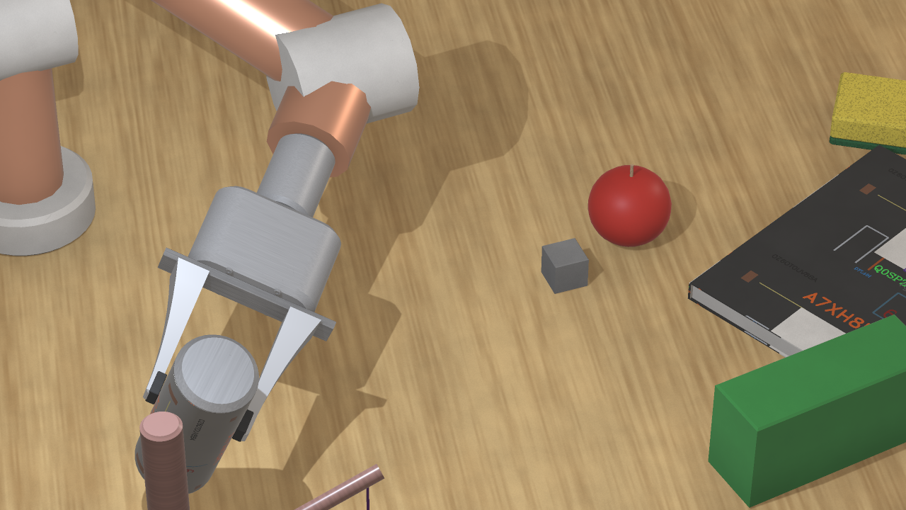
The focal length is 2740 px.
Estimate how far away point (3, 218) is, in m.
2.00
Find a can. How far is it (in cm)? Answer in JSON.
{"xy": [207, 401], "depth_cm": 165.6}
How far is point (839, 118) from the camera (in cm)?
210.5
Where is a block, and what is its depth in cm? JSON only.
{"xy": [811, 412], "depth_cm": 179.5}
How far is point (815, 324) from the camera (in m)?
1.94
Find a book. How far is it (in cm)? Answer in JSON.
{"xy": [819, 262], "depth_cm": 199.2}
